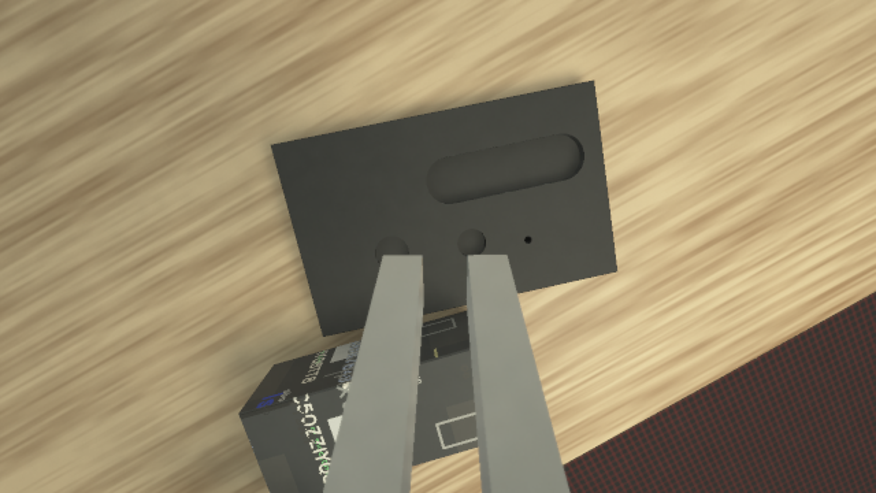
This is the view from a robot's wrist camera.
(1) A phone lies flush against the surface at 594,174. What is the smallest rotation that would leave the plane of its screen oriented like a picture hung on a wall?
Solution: 90 deg.
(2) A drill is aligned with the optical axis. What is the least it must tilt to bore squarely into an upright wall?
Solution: 79 deg.
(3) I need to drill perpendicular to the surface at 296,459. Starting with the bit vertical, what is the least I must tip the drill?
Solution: 0 deg.
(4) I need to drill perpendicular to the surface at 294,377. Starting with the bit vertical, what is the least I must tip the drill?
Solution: 90 deg.
